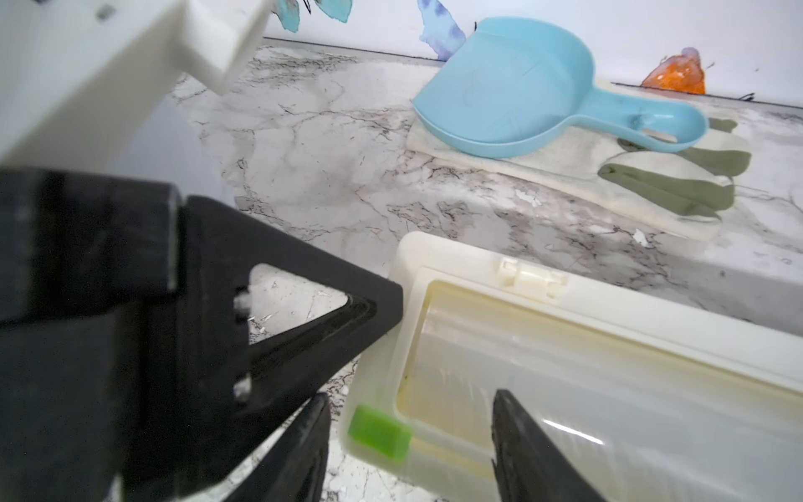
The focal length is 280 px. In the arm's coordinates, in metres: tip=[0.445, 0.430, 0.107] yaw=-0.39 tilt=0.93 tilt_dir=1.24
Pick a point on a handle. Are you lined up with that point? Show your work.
Handle: at (617, 113)
Going straight down, the gripper lands at: (415, 405)
Error right in the picture ≈ 0.152 m
Error up in the picture ≈ 0.182 m
Picture right, in the arm's axes = (cos(yaw), sin(yaw)) = (cos(-0.39), sin(-0.39)) = (0.925, -0.380)
Picture up, in the arm's axes = (-sin(yaw), cos(yaw)) = (0.380, 0.925)
Move = error right · picture right + error up · picture up = 0.152 · (0.925, -0.380) + 0.182 · (0.380, 0.925) = (0.210, 0.111) m
Target = tip + move = (0.445, 0.430) + (0.210, 0.111) = (0.655, 0.541) m
Distance to move = √(0.210² + 0.111²) = 0.238 m
Lined up (within 0.02 m)? 0.238 ≥ 0.02, so no
